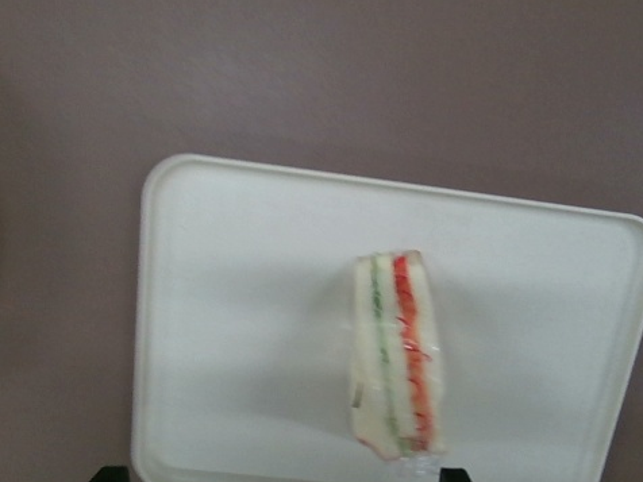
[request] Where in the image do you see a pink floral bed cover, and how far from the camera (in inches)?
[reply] I can't find the pink floral bed cover in this picture.
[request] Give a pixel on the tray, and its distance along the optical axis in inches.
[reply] (x=243, y=327), 16in
